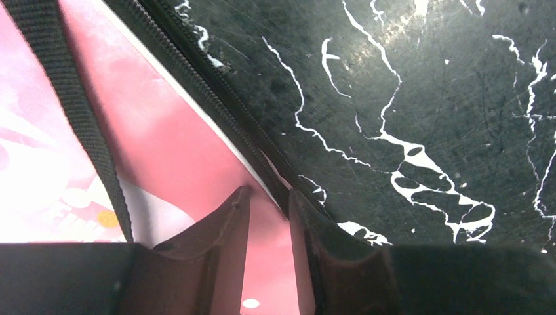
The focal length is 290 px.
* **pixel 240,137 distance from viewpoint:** 13.1 cm
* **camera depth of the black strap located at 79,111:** 12.3 cm
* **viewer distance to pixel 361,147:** 14.1 cm
